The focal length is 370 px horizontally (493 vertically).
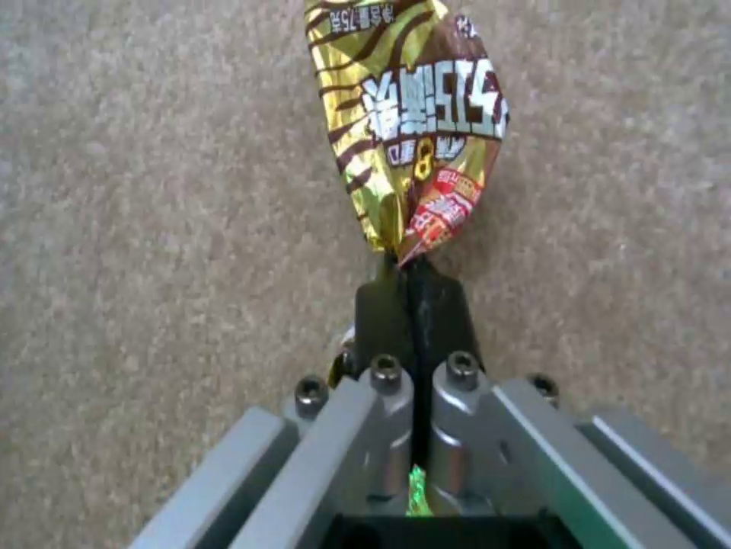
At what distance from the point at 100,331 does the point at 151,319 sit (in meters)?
0.021

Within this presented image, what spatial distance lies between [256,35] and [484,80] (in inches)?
4.30

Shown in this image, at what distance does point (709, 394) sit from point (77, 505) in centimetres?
20.5

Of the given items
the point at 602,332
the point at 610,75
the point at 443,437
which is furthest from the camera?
the point at 610,75

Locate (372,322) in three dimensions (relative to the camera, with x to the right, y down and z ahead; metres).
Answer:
(0.001, 0.010, 0.108)

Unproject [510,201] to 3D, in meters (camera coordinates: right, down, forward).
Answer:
(0.053, -0.021, 0.136)

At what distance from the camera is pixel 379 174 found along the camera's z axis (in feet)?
0.417

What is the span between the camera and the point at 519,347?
4.81 inches

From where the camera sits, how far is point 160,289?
14.3cm

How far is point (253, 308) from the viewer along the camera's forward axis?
0.137 m

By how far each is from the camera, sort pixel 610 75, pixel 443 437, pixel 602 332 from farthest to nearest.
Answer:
pixel 610 75
pixel 602 332
pixel 443 437

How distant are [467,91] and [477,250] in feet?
0.134

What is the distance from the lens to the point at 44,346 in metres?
0.142

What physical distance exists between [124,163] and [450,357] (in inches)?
6.04

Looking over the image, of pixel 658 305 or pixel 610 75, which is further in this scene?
pixel 610 75

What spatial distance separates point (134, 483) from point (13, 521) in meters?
0.043

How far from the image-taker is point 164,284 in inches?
5.65

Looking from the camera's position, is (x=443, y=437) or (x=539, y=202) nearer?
(x=443, y=437)

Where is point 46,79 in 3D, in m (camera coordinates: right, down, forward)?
(-0.158, -0.073, 0.181)

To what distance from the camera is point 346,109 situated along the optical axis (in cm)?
12.9

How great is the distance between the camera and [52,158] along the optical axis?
167 mm

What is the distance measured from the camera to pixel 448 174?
0.125 meters

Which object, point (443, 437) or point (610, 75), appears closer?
point (443, 437)
